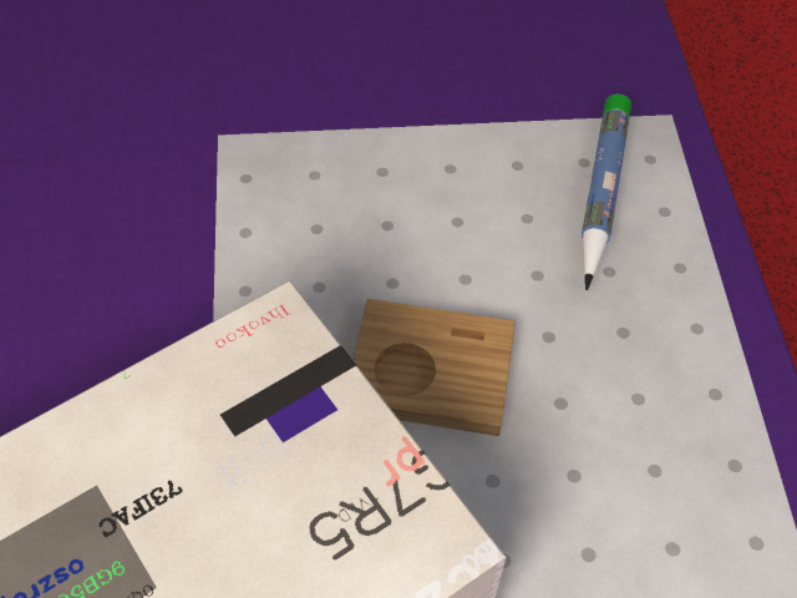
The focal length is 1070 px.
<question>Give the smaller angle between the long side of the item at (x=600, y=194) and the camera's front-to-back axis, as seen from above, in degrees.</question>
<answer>About 12°</answer>
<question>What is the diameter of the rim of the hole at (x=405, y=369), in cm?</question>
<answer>About 2.7 centimeters</answer>
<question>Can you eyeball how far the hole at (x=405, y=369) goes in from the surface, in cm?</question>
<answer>About 0.7 centimeters</answer>
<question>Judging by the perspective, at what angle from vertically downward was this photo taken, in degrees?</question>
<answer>About 34°</answer>
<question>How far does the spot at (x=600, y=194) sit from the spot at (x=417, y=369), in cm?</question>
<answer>About 13.1 centimeters</answer>
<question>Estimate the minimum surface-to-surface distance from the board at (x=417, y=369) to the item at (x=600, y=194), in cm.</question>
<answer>About 4.0 centimeters</answer>
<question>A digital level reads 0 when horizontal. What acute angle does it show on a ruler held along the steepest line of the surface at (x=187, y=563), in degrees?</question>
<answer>About 0°</answer>
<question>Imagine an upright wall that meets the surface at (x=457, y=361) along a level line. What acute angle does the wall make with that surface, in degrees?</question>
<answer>About 90°</answer>
